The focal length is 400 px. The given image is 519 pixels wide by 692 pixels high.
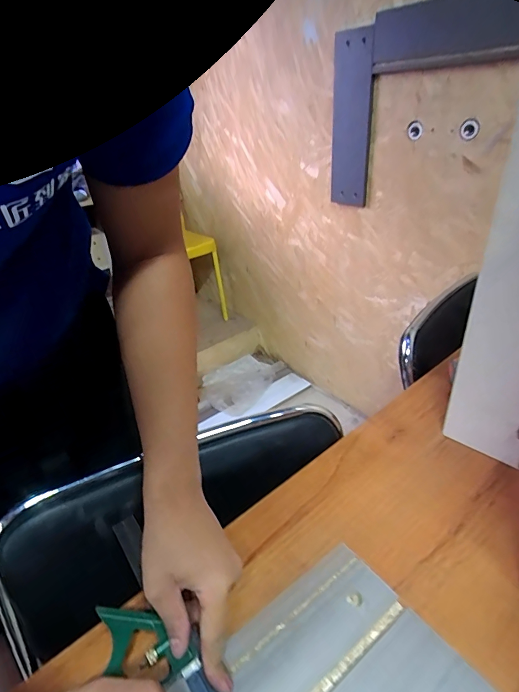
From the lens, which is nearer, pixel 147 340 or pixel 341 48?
pixel 147 340

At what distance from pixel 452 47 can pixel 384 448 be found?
74.6 cm

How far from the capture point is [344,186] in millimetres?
1179

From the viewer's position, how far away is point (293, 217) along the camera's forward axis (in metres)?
1.409

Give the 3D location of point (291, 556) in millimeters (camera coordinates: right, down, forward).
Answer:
(34, 226, 427)

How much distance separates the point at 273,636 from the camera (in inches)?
13.85

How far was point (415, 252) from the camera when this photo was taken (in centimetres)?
112.6

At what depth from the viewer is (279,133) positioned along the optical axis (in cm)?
131.2

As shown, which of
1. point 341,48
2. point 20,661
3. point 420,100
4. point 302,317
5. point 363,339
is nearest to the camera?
point 20,661

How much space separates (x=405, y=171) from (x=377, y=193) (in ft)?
0.330

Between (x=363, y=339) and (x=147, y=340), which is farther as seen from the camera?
(x=363, y=339)

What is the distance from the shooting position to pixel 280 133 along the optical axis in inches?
51.49

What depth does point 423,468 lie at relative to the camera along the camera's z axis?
51.3 cm

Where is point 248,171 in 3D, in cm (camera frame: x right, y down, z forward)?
(-4.3, -65.6, 149.7)

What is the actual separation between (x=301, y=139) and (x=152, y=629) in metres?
1.290

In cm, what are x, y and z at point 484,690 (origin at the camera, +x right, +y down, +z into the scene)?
(17.3, 26.5, 30.6)

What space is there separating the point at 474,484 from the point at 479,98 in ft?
2.484

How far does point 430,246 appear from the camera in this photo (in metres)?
1.083

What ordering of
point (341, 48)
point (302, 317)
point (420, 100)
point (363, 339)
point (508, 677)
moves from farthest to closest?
point (302, 317), point (363, 339), point (341, 48), point (420, 100), point (508, 677)

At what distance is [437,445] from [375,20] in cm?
97.4

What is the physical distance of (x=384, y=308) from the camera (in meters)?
1.281

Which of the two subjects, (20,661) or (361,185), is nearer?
(20,661)

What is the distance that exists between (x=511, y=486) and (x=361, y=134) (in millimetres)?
939
